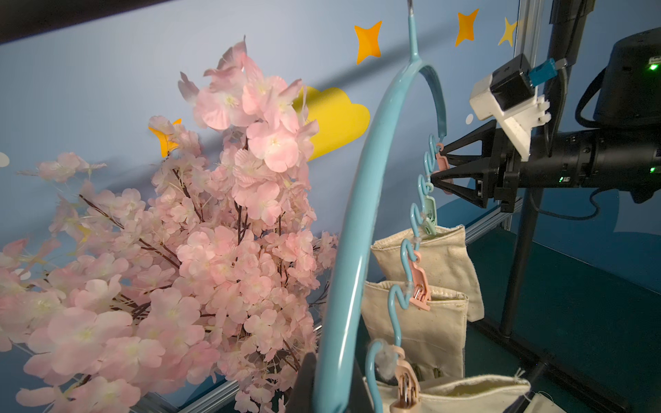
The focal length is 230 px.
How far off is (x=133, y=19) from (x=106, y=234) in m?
0.26

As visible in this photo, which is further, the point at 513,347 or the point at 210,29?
the point at 513,347

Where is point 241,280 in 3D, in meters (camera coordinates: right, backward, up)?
(-0.098, -0.268, -0.061)

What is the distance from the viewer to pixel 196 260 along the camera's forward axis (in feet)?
0.76

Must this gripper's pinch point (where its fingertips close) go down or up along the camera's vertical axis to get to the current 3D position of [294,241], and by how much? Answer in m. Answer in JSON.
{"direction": "up", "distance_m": 0.026}

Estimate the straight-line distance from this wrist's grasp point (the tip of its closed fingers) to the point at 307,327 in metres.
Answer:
0.27

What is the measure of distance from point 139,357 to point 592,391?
70.2 cm

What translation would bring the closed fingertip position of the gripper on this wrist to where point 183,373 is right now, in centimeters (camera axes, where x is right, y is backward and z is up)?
(-12.0, -9.8, -6.6)

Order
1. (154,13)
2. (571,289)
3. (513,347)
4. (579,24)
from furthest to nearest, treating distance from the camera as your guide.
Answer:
(571,289)
(513,347)
(154,13)
(579,24)

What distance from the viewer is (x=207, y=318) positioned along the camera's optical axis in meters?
0.25

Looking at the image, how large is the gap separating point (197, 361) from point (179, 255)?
94mm

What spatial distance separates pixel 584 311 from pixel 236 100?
837 mm

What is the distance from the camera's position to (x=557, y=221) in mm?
690

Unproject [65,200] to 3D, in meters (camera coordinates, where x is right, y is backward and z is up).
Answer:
(-0.330, -0.292, 0.030)

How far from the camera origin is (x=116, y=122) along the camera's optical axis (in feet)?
1.07

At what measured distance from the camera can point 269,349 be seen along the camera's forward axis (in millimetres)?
308

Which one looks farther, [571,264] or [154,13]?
[571,264]

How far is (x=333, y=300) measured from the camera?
0.07 m

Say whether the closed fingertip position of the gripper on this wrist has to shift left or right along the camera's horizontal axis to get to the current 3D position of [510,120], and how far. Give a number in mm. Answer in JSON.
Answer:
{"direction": "right", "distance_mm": 177}

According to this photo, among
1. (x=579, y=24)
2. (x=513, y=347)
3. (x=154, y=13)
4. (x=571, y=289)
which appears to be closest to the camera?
(x=579, y=24)

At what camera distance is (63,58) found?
0.949ft

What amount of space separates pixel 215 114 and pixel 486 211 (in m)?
0.94

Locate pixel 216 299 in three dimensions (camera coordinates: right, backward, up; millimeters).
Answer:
(-115, -242, -74)

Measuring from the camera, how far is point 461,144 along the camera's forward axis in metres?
0.30

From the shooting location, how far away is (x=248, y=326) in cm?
28.5

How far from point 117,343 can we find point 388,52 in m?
0.57
